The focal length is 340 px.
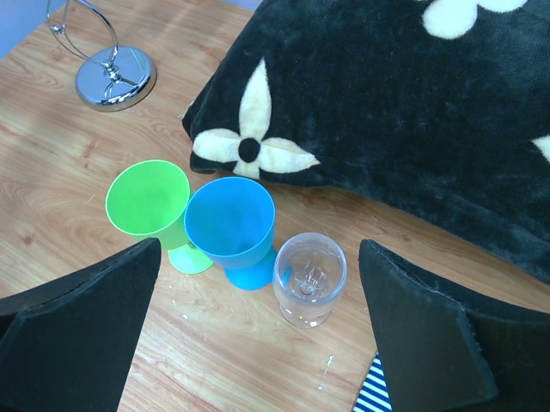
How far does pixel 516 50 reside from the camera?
28.0 centimetres

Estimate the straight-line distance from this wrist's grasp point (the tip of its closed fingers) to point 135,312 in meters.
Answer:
0.06

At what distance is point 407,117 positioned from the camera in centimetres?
31.0

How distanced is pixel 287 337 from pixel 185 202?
0.691 ft

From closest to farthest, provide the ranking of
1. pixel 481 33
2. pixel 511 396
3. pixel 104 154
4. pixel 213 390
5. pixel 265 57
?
1. pixel 511 396
2. pixel 481 33
3. pixel 265 57
4. pixel 213 390
5. pixel 104 154

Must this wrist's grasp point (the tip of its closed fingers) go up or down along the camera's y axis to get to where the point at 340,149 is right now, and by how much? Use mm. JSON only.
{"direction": "up", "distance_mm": 77}

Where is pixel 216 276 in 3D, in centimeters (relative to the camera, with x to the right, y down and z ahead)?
(-7.7, 10.0, 45.7)

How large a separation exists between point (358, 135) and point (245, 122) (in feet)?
0.42

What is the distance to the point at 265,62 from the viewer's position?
362mm

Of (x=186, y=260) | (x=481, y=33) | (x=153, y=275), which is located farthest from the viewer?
(x=186, y=260)

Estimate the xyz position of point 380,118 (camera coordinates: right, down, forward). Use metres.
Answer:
(0.104, -0.082, 0.321)

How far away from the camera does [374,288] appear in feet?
0.42

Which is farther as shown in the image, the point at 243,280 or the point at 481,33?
the point at 243,280

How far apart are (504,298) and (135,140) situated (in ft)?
1.95

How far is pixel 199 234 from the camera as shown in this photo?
326 mm

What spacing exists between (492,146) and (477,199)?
0.05 metres

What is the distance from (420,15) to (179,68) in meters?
0.46

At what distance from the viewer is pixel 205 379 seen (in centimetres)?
40.4

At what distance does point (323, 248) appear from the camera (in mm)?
304

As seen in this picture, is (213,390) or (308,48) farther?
(213,390)

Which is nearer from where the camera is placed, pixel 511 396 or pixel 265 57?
pixel 511 396

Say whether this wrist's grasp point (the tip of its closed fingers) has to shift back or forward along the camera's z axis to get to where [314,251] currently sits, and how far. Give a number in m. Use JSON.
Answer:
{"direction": "forward", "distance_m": 0.172}

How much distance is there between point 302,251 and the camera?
0.32 metres

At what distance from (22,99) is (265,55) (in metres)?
0.53

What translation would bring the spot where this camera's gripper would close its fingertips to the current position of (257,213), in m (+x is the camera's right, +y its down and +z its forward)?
(-0.009, -0.009, 0.204)

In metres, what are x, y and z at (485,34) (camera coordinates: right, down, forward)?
(0.185, -0.147, 0.287)

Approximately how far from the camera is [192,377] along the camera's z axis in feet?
1.33
